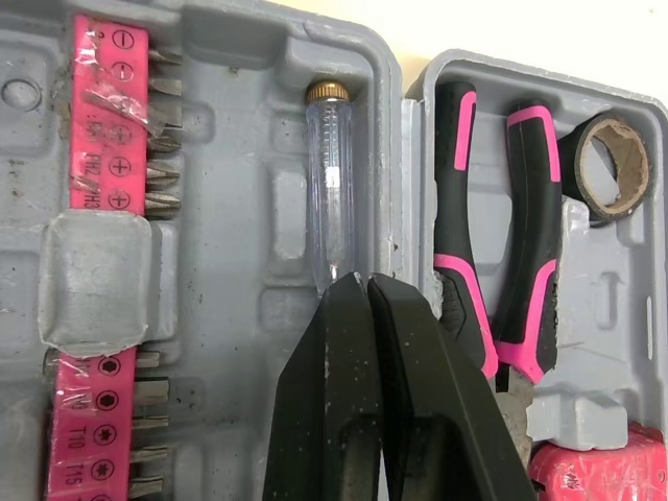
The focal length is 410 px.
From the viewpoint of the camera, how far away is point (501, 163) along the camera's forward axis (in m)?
0.153

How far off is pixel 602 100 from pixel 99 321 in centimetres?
18.8

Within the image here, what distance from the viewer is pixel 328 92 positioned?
4.67 inches

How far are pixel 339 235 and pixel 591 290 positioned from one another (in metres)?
0.114

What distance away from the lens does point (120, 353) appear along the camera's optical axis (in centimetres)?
9.6

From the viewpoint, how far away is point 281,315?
0.117 metres

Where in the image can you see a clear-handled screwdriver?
(329,187)

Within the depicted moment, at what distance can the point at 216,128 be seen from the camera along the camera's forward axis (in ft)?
0.370

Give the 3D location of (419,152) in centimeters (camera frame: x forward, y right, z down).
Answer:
(12.7, 2.6, -3.2)

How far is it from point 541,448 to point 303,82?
0.512ft

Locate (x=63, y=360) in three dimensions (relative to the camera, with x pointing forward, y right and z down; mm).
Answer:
(92, -61, 24)

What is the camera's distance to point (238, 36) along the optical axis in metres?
0.110

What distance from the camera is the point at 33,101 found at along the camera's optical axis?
10.0 cm

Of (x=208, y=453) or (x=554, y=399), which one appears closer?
(x=208, y=453)

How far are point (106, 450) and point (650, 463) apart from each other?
0.627ft

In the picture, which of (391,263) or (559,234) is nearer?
(391,263)

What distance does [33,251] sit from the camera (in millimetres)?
101
